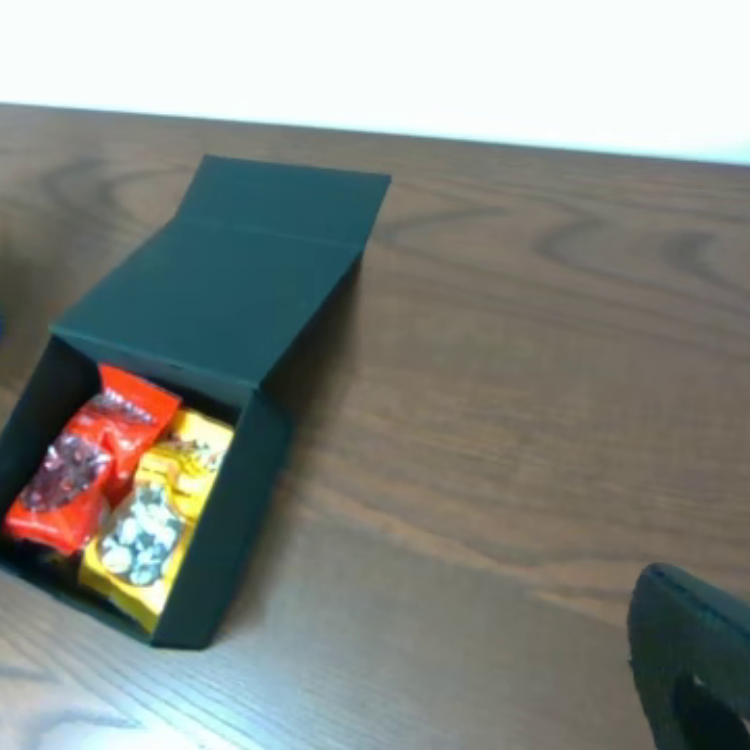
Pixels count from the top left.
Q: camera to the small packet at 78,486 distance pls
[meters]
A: Roughly 0.502m.
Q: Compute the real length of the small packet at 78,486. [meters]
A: Roughly 0.141m at its longest.
